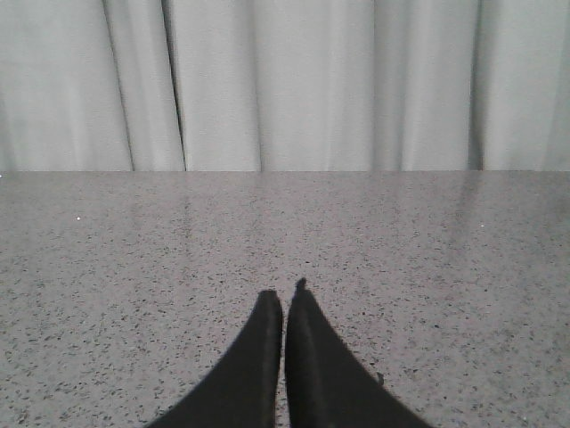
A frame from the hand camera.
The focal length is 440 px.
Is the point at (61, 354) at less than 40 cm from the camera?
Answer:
Yes
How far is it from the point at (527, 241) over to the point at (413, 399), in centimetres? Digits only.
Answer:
24.2
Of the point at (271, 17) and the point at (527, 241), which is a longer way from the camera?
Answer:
point at (271, 17)
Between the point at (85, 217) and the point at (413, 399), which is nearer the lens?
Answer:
point at (413, 399)
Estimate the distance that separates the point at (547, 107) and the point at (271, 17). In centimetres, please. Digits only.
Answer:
38.7
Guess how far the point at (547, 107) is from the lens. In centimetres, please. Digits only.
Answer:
59.0
